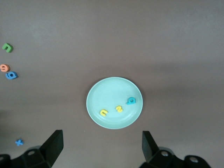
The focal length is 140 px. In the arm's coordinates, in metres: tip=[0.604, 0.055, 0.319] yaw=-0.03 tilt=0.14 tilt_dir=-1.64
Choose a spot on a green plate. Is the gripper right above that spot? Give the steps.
Green plate: at (105, 91)
Spot straight below the gripper: (109, 79)
Gap right in the picture ≈ -0.014 m
Gap up in the picture ≈ -0.046 m
Picture right, in the arm's axes = (cos(yaw), sin(yaw)) = (cos(-0.03), sin(-0.03)) = (1.000, -0.030)
Picture up, in the arm's axes = (-sin(yaw), cos(yaw)) = (0.030, 1.000)
Move = gap right · picture right + gap up · picture up = -0.014 · (1.000, -0.030) + (-0.046) · (0.030, 1.000) = (-0.015, -0.046) m
Target = tip + move = (0.604, 0.055) + (-0.015, -0.046) = (0.589, 0.009) m
Length of the move = √((-0.015)² + (-0.046)²) = 0.048 m
Lined up (within 0.02 m)? 0.048 ≥ 0.02, so no
